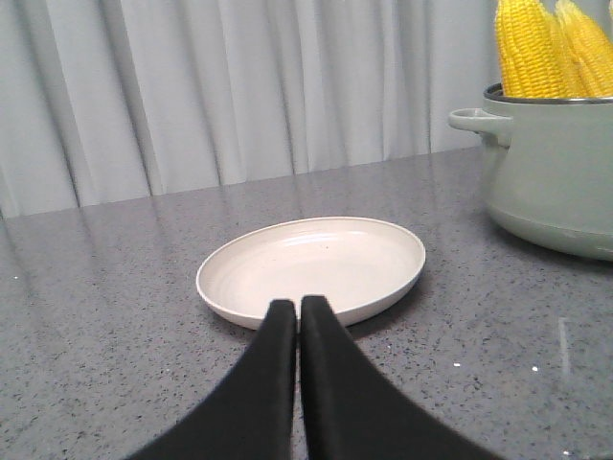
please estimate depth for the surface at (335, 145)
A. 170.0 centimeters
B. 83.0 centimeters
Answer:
B
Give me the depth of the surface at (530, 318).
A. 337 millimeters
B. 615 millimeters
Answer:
A
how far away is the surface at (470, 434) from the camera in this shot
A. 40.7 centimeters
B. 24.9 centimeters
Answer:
B
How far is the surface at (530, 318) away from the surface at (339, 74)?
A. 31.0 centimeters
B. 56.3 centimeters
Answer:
B
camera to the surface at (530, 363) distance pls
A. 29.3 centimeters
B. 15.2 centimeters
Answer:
A
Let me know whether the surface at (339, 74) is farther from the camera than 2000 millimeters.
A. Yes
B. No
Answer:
B
